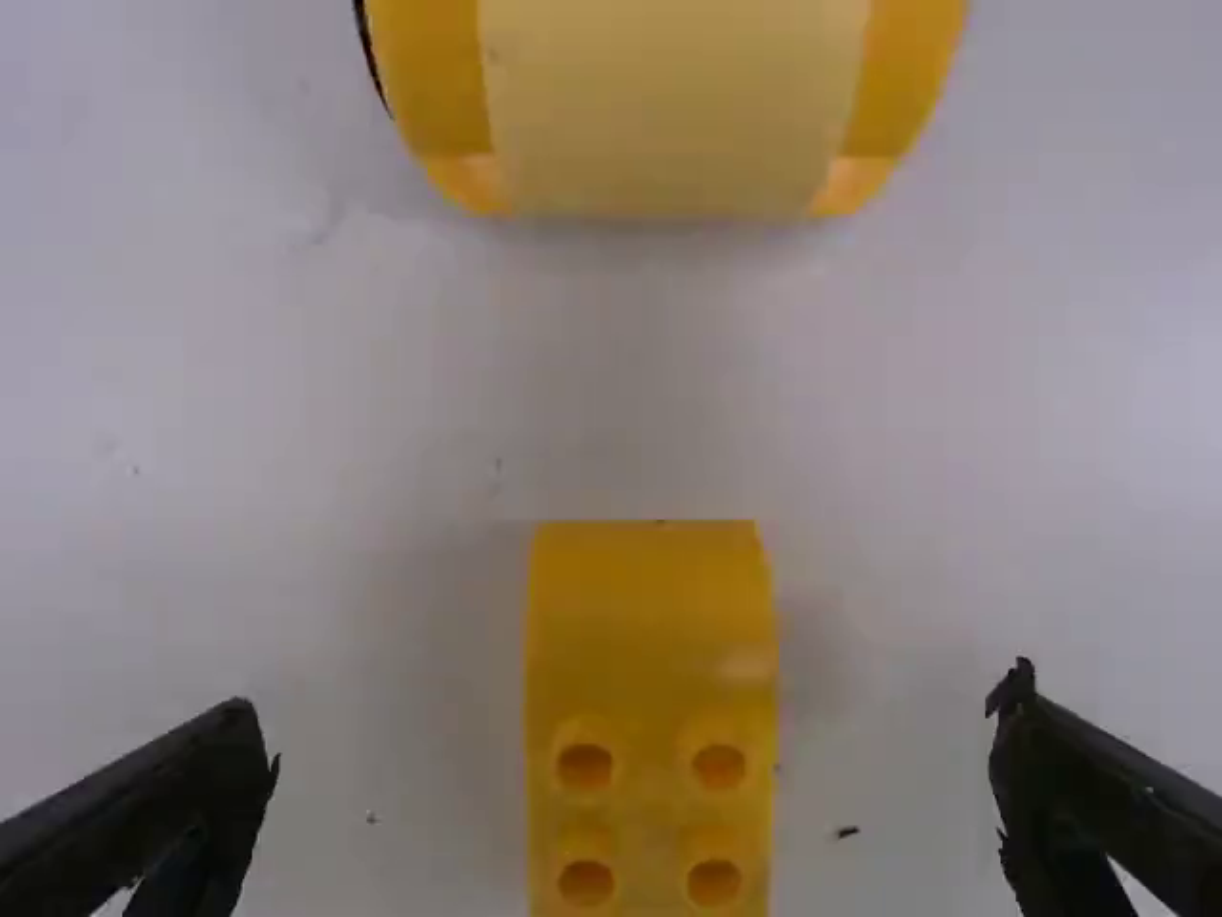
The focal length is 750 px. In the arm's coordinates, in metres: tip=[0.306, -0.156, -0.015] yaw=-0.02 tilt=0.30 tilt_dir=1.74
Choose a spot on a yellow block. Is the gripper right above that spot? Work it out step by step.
Yellow block: at (650, 660)
Spot straight below the gripper: (631, 736)
Offset right in the image ~ 0.003 m
Offset up in the image ~ 0.015 m
Image right, in the arm's axes = (cos(yaw), sin(yaw)) = (cos(-0.02), sin(-0.02)) = (1.000, -0.020)
Image up, in the arm's axes = (-sin(yaw), cos(yaw)) = (0.020, 1.000)
Move = offset right * image right + offset up * image up = 0.003 * (1.000, -0.020) + 0.015 * (0.020, 1.000) = (0.003, 0.015) m
Goal = tip + move = (0.306, -0.156) + (0.003, 0.015) = (0.309, -0.141) m
Length of the move = sqrt(0.003**2 + 0.015**2) = 0.015 m
Lined up (within 0.02 m)? 0.015 < 0.02, so yes
